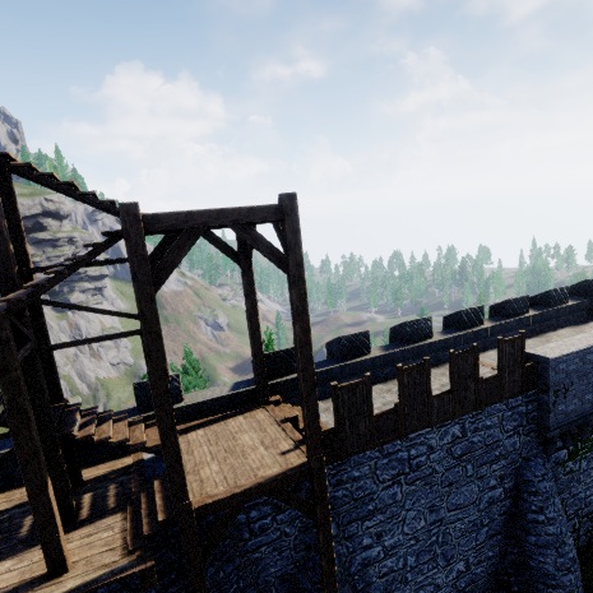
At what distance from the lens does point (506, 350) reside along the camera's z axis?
12796mm

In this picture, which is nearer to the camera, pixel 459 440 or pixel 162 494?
pixel 162 494

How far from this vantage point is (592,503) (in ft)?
51.7

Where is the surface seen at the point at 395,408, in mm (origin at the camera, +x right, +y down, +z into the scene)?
(2832, 3197, 11317)

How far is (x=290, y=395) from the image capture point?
45.9 feet

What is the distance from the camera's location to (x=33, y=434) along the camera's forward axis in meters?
7.44

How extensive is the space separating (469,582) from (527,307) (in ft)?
38.1

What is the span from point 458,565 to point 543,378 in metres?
6.94

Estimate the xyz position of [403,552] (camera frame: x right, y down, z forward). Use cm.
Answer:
(331, 791, 1214)

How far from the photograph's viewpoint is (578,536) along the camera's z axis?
51.5ft

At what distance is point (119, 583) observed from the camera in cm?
820

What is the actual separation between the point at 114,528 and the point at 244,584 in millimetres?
3500

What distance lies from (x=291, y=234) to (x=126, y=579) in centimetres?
772

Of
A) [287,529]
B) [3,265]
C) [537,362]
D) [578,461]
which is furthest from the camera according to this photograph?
[578,461]

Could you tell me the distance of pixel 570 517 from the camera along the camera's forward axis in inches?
603

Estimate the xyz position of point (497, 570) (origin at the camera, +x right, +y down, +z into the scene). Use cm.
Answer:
(720, 981, 1388)

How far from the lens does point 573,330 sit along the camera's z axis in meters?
18.6

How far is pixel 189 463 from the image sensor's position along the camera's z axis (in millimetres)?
10007

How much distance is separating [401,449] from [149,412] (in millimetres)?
7558

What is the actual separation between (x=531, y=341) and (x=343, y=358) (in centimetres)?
934

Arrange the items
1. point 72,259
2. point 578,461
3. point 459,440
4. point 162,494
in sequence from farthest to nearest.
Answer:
point 578,461 > point 459,440 > point 162,494 > point 72,259

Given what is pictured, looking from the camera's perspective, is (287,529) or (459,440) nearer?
(287,529)

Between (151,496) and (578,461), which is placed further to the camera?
(578,461)
